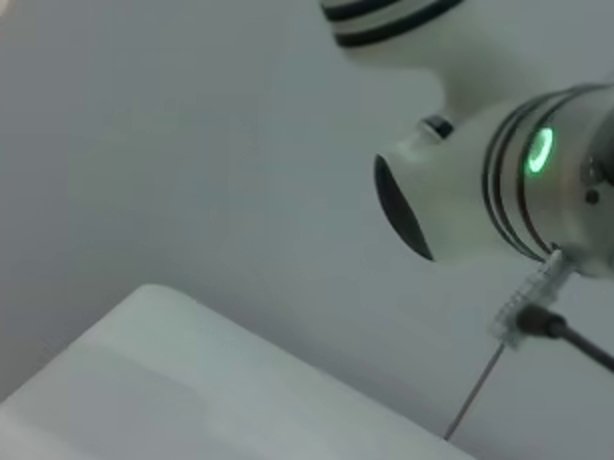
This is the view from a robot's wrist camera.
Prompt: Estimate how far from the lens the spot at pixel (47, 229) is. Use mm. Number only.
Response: 808

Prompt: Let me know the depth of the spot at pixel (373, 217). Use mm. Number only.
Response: 775

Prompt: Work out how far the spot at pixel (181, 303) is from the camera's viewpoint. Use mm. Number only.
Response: 767

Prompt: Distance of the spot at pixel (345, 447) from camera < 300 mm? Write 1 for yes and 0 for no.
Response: 0

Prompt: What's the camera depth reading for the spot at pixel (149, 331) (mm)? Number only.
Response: 698

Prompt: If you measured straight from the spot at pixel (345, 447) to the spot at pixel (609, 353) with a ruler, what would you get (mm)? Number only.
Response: 195

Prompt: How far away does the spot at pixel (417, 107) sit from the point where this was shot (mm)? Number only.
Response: 756

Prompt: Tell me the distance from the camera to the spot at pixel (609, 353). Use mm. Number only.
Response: 775

